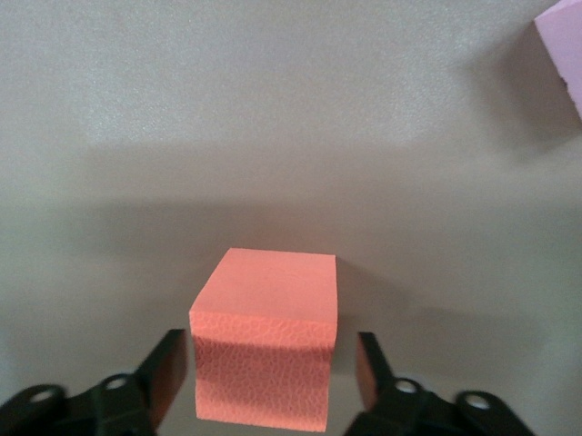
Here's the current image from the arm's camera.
Pixel (310, 332) is how far from the camera? Reply in plain English. -> It's about 135 mm away.
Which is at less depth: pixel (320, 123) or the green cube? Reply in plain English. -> No green cube in view, so I can't say.
Measure the straight-line distance from pixel (237, 215) to pixel (177, 44). Reply in plain English. -> Close to 90 mm.
